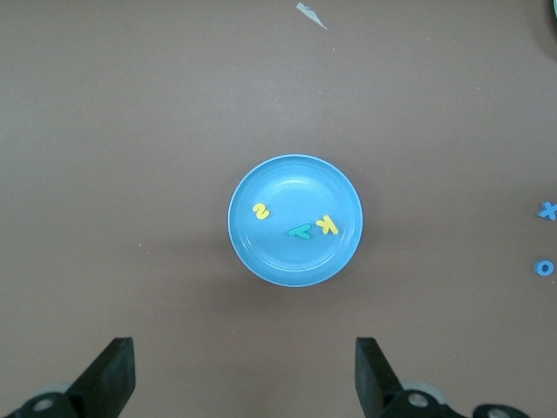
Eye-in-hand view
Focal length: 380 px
estimated 3D distance, the spot at (110,369) to the spot at (71,146): 0.53 meters
nearest to cam (the spot at (110,369)|the spot at (219,16)): The spot at (110,369)
the spot at (71,146) camera depth: 0.56 meters
the spot at (465,40) camera depth: 0.55 meters
camera depth of the spot at (405,346): 0.60 meters
